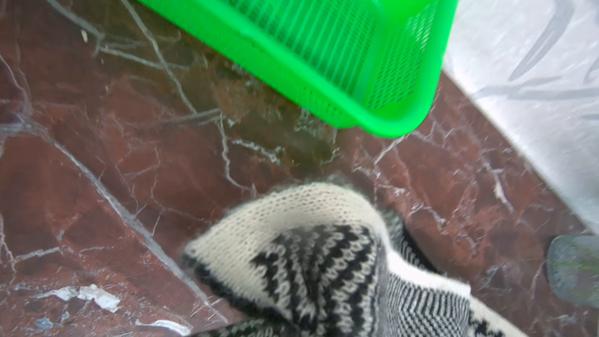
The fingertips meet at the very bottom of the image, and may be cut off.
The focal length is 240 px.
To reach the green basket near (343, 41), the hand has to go right.
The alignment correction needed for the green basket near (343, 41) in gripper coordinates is 4 cm right and 11 cm up.
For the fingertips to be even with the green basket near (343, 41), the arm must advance 31 cm.
